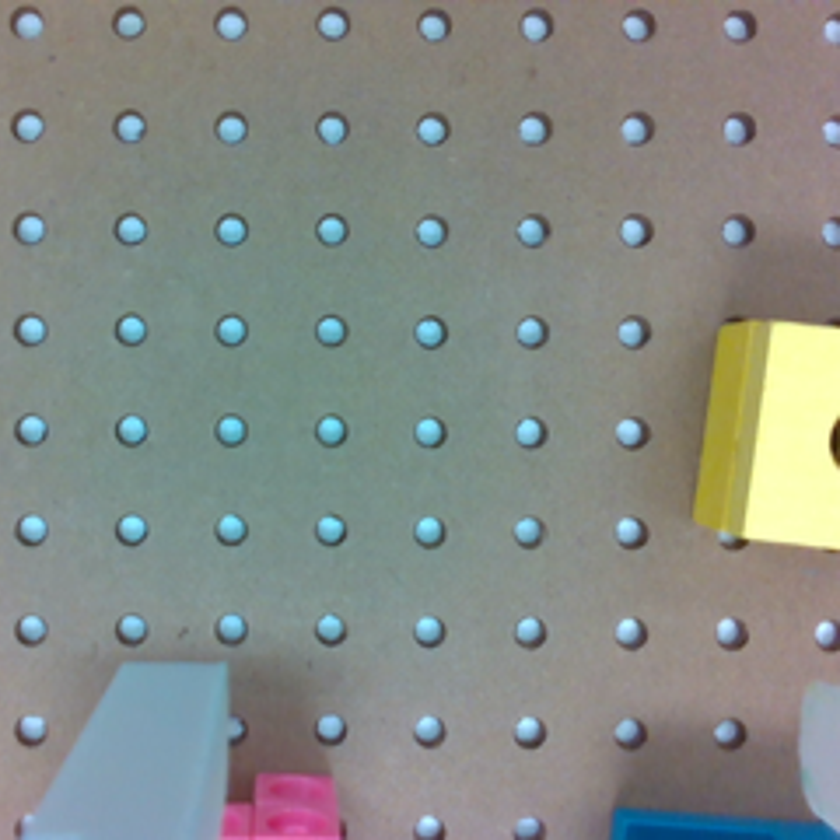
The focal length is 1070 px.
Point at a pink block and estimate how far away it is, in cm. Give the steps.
Location: (299, 806)
Endpoints: (257, 806), (337, 806)
Apparent span = 337 - 257 = 80 px
True span ≈ 1.9 cm
Depth = focal length · true span / apparent span = 1070 · 1.9 / 80 = 25.4 cm
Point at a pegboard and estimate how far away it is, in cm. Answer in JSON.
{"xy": [152, 323], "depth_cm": 27.0}
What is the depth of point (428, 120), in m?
0.27
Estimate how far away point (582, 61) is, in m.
0.27
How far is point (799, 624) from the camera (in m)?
0.27
